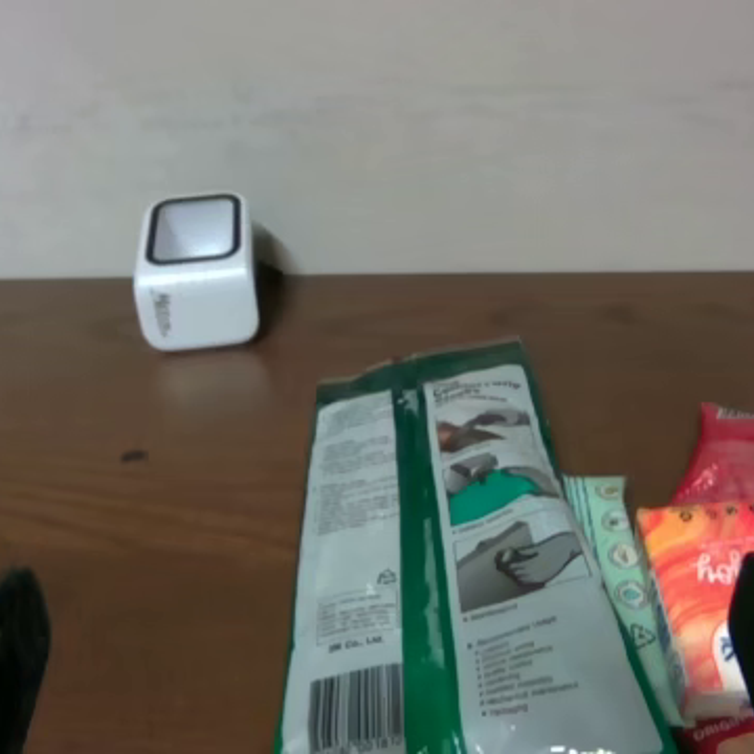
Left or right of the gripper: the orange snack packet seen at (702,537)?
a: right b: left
a
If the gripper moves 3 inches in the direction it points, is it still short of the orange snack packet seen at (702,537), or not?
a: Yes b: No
a
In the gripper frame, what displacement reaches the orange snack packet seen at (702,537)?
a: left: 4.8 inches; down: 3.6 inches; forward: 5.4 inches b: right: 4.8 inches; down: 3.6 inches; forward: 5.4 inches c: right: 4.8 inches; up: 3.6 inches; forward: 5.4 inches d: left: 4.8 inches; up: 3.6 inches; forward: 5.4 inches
b
